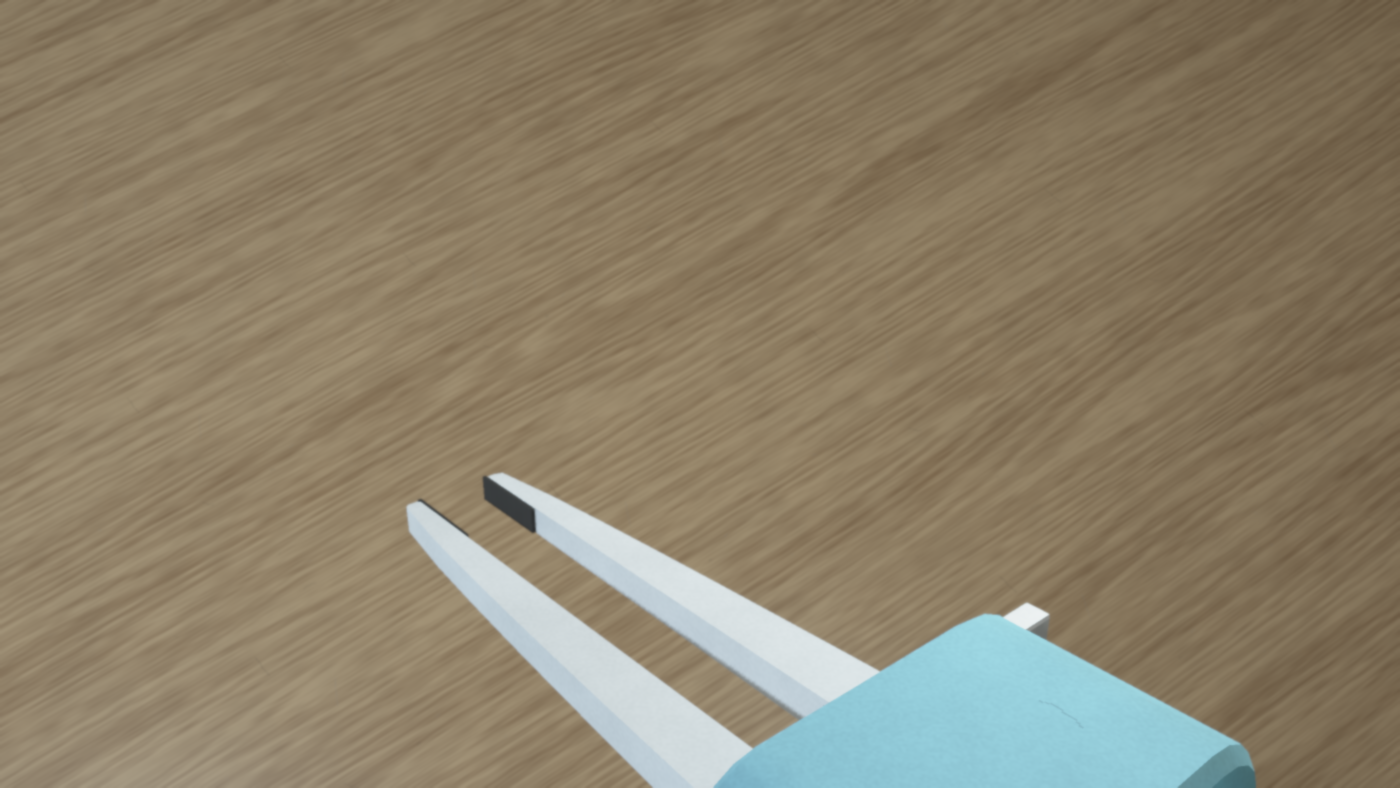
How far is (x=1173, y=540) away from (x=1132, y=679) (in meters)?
0.167

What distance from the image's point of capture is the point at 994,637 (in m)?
0.200

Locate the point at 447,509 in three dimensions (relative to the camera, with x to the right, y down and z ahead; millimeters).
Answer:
(-285, 130, 1364)

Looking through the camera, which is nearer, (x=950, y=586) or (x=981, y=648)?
(x=981, y=648)

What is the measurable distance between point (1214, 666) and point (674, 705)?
122.7cm

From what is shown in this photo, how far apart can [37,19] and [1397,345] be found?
1806 millimetres

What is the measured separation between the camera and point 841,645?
1.298m

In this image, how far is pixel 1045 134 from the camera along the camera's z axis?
1.564 m

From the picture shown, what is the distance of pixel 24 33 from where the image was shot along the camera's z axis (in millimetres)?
1645

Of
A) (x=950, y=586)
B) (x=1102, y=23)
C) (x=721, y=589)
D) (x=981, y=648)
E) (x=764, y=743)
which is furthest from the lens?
(x=1102, y=23)

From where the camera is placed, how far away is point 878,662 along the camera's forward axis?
1290mm

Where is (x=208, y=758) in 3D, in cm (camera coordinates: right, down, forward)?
(-51.0, 37.8, 125.6)

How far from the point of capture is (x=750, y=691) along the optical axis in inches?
50.36

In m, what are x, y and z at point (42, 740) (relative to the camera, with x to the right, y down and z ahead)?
(-0.687, 0.362, 1.265)

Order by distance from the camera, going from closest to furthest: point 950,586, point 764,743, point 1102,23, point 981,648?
1. point 764,743
2. point 981,648
3. point 950,586
4. point 1102,23

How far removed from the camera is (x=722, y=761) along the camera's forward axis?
0.202 metres

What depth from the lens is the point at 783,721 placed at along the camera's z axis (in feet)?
4.154

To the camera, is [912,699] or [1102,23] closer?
[912,699]

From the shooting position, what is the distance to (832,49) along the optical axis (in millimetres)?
1622

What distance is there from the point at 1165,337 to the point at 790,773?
1390mm
